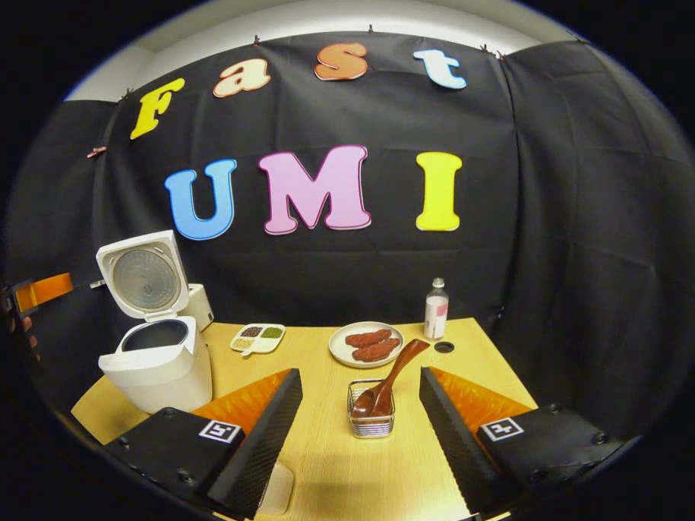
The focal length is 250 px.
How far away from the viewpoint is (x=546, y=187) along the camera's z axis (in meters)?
0.62

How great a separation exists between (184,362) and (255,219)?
0.56m

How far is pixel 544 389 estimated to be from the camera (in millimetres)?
572

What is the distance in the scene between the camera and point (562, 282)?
588mm

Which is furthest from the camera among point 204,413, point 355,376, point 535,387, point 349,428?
point 535,387

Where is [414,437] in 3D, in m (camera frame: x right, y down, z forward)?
(0.109, 0.345, 0.301)

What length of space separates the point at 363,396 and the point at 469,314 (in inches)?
27.38

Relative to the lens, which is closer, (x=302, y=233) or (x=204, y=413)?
(x=204, y=413)

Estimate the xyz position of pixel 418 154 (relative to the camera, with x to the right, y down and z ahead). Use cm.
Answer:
(22.6, -39.5, 70.7)

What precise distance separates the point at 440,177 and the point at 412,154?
5.05 inches

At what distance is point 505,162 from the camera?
708mm

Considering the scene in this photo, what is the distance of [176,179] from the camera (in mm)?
695

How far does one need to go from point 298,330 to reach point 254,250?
33.8 cm

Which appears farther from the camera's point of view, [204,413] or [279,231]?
[279,231]

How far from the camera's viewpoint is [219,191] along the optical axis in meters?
0.72

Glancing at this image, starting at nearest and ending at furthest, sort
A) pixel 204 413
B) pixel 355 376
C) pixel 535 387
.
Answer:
pixel 204 413 → pixel 355 376 → pixel 535 387

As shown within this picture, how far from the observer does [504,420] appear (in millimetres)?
59

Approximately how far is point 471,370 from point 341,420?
0.32 metres

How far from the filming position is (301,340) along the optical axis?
66.4 cm

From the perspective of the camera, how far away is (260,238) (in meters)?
0.78

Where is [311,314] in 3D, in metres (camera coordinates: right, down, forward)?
(-0.130, 0.218, 0.854)

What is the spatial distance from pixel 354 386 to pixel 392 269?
1.670 feet
